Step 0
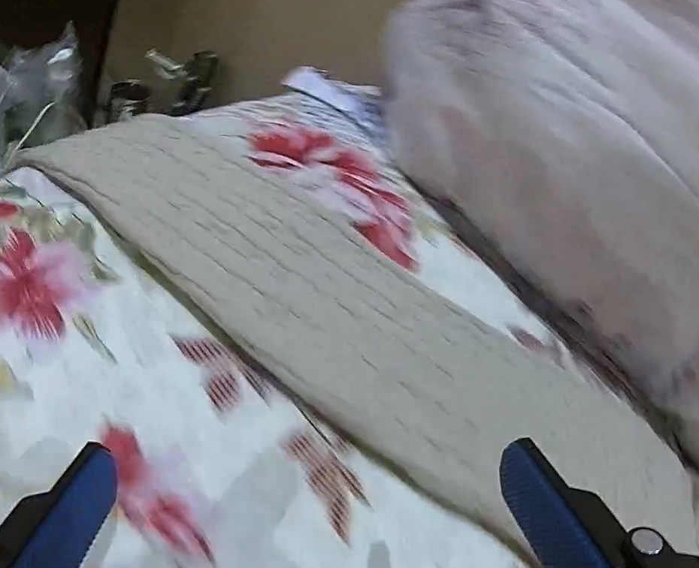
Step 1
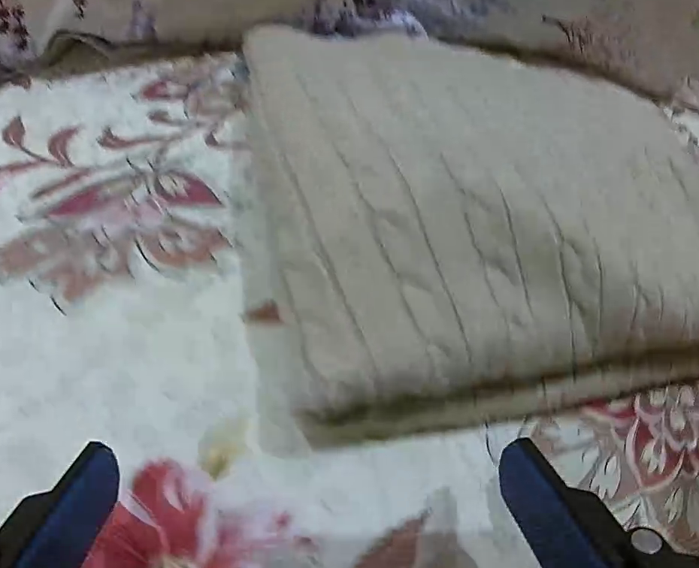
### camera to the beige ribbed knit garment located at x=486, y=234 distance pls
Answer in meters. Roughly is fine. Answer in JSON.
{"result_m": 0.13}

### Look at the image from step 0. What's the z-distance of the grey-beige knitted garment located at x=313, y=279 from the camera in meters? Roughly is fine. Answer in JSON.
{"result_m": 0.23}

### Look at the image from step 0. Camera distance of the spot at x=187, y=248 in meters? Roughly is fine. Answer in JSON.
{"result_m": 0.20}

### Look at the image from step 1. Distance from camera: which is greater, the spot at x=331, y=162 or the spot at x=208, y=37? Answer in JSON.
{"result": "spot at x=208, y=37"}

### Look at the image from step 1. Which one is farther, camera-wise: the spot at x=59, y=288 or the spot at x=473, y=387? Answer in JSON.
{"result": "spot at x=59, y=288"}

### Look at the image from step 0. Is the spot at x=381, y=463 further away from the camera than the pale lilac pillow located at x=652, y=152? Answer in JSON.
{"result": false}

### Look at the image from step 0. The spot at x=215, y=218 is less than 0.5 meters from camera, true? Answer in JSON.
{"result": true}

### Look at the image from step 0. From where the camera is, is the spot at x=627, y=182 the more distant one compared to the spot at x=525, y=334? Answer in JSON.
{"result": false}

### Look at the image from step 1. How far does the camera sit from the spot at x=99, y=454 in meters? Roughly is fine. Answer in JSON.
{"result_m": 0.09}

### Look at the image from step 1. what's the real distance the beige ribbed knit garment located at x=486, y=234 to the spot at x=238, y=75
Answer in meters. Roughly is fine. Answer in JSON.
{"result_m": 0.20}

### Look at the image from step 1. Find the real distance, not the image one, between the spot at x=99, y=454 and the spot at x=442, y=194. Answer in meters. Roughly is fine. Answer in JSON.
{"result_m": 0.12}

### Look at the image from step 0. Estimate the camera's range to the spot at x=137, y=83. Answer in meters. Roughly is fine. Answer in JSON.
{"result_m": 0.53}

